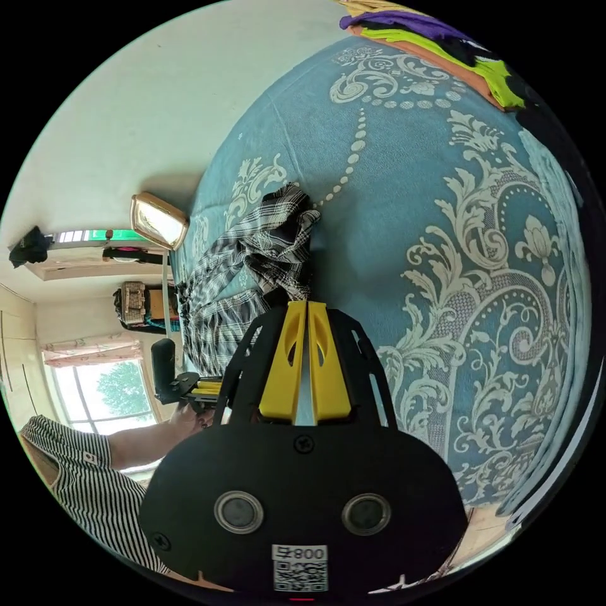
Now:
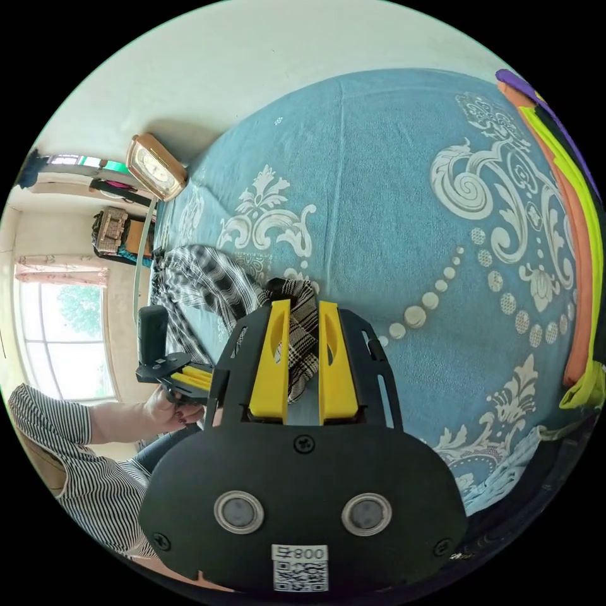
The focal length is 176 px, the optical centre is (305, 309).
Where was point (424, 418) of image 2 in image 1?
[422, 184]
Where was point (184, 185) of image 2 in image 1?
[187, 225]
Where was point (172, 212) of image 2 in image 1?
[183, 252]
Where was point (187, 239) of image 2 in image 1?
[202, 253]
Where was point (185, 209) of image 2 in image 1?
[194, 238]
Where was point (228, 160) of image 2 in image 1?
[216, 181]
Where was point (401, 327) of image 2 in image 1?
[355, 154]
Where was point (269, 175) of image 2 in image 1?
[247, 163]
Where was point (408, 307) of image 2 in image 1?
[351, 145]
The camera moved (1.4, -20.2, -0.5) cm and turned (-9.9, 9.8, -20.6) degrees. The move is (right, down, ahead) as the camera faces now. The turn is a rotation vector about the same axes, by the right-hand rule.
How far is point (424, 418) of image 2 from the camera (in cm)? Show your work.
Match in image 1: (422, 184)
Lens distortion: too large to triangulate
Depth ≈ 12.8 cm
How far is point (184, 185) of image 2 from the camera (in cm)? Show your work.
Match in image 1: (187, 225)
Lens distortion: too large to triangulate
Depth ≈ 50.0 cm
